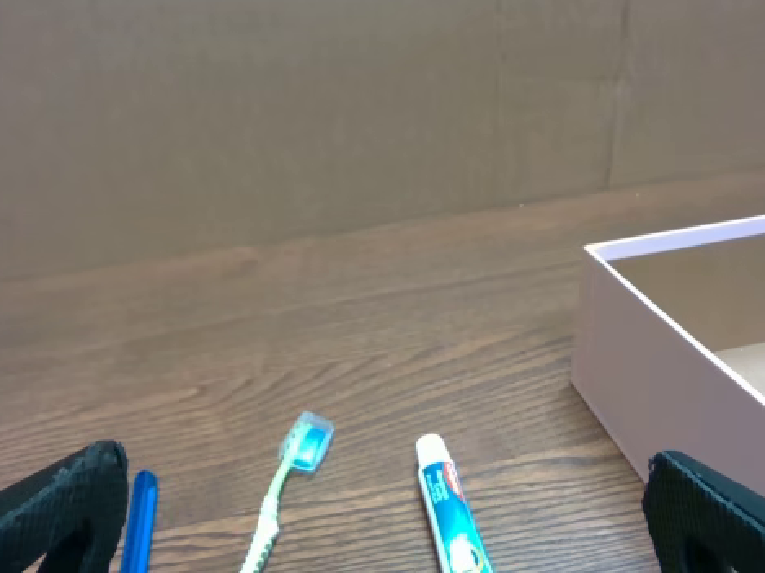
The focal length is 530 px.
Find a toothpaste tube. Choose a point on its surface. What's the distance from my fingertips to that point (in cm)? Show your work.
Where the fingertips would meet: pixel (384, 468), depth ≈ 9.5 cm
Toothpaste tube: pixel (459, 542), depth ≈ 24.4 cm
Forward = object depth - fingertip depth = 24.4 - 9.5 = 14.9 cm
Right of the fingertips ≈ 3.3 cm
Down from the fingertips ≈ 8.7 cm
Total distance = √(forward² + right² + down²) = √(14.9² + 3.3² + 8.7²) = 17.6 cm
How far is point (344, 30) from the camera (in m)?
0.515
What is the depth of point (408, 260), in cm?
53.6
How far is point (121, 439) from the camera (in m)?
0.349
